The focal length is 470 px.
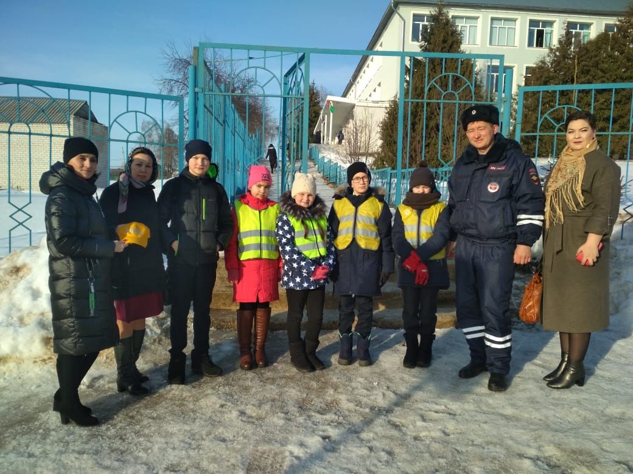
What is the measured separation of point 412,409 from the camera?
287 centimetres

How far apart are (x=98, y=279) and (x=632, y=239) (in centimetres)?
596

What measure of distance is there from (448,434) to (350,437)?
0.53 m

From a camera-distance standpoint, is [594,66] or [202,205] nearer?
[202,205]

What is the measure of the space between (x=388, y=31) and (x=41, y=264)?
30672 millimetres

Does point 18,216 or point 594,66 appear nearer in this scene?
point 18,216

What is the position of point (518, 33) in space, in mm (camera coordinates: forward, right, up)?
(29562, 12770, 12847)

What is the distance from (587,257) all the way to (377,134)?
69.2ft

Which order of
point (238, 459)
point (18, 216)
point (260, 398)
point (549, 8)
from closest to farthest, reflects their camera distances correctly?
1. point (238, 459)
2. point (260, 398)
3. point (18, 216)
4. point (549, 8)

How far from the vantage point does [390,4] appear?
2748 centimetres

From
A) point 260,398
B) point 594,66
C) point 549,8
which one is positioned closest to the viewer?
point 260,398

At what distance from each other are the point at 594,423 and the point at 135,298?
9.38 ft

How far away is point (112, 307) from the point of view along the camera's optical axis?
275 centimetres

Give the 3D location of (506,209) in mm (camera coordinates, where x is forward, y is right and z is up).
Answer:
(3092, 1251, 183)

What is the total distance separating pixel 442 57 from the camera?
19.1 ft

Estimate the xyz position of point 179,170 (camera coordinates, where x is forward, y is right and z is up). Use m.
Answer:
(5.12, -1.50, 0.73)

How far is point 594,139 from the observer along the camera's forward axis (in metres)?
3.15

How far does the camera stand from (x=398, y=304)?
491 cm

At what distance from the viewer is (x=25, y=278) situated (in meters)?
4.20

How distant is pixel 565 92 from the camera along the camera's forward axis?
647 inches

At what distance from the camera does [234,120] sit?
7520 millimetres

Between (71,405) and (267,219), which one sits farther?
(267,219)

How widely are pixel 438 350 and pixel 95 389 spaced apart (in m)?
2.63
